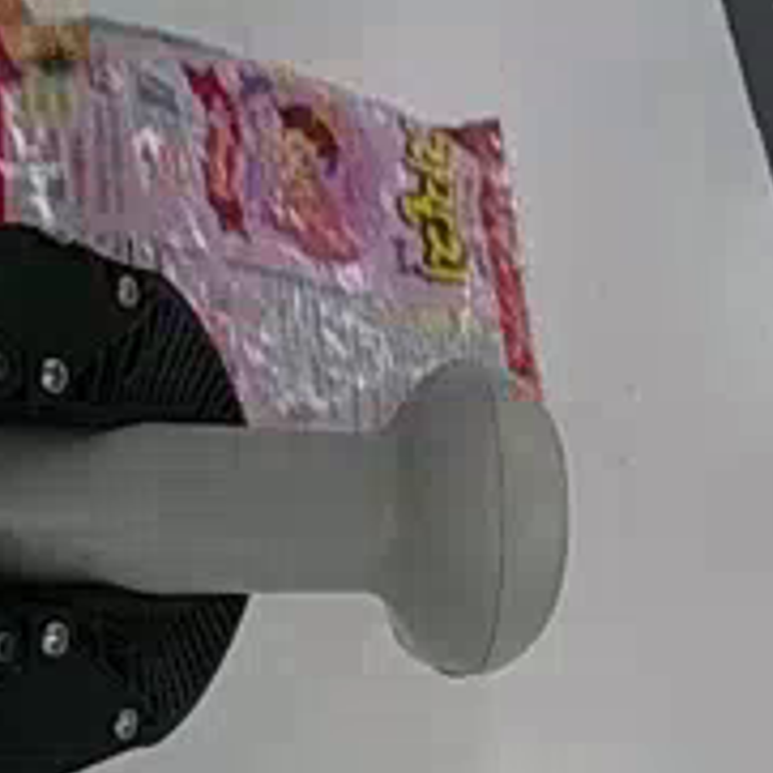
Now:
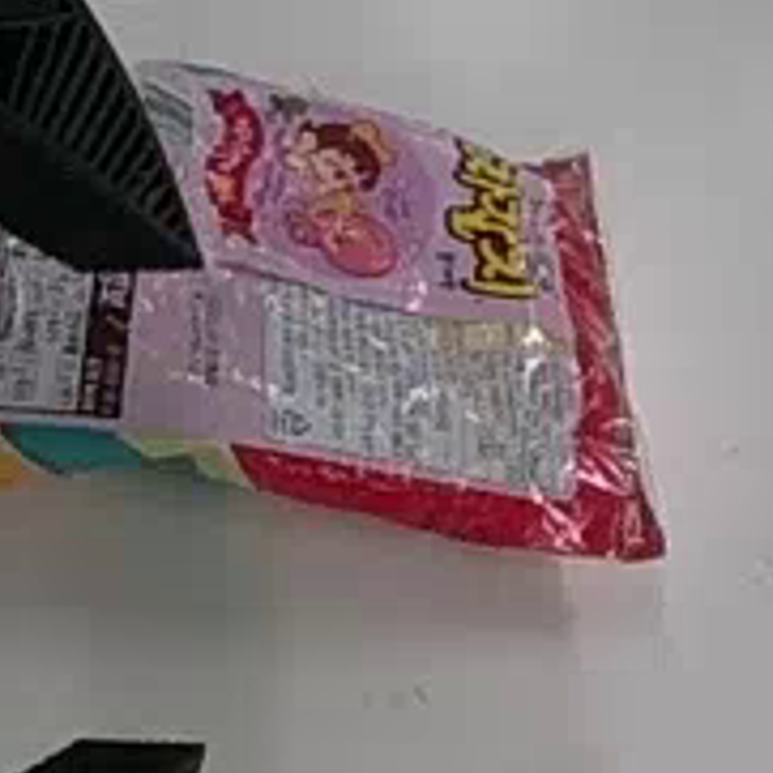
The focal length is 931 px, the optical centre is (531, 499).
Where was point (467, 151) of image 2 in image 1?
[410, 131]
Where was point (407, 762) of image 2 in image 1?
[367, 670]
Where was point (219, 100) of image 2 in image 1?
[196, 79]
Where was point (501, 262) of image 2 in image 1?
[444, 247]
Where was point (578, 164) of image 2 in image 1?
[494, 133]
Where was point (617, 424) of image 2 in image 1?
[532, 393]
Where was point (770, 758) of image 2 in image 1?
[624, 646]
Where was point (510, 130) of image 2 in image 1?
[417, 67]
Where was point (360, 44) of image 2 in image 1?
out of view
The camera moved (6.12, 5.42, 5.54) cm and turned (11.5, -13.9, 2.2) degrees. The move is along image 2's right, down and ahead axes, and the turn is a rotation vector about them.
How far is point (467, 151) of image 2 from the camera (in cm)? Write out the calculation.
Match in image 1: (410, 131)
Lens distortion: small
Corrected for the turn = (410, 131) rotated by (-11.5, 13.9, -2.2) degrees = (628, 336)
Shift in y = 336 - 151 = 185 px
Pixels from centre = 336 - 499 = -163 px
Depth = (focal length * move down - pixels from centre * move ahead) / shift = (931 * 5.42 - (-163) * 5.54) / 185 = (5046.02 - (-903.02)) / 185 = 5949.04 / 185 = 32.2 cm
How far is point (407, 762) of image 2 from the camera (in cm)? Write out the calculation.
Match in image 1: (367, 670)
Lens distortion: small
Corrected for the turn = (367, 670) rotated by (-11.5, 13.9, -2.2) degrees = (603, 873)
Shift in x = 603 - 407 = 196 px
Pixels from centre = 603 - 531 = 72 px
Depth = (focal length * move right - pixels from centre * move ahead) / shift = (931 * 6.12 - 72 * 5.54) / 196 = (5697.72 - 398.88) / 196 = 5298.84 / 196 = 27.0 cm
